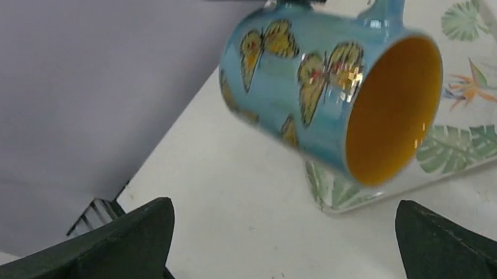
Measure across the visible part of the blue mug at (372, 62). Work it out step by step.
Real size ≈ 11.4 cm
Edges: (274, 3), (438, 101)
Apparent size = √((438 - 274)² + (101 - 3)²) = 191 px
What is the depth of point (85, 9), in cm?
56.9
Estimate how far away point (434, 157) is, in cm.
46.9
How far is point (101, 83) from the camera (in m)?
0.64
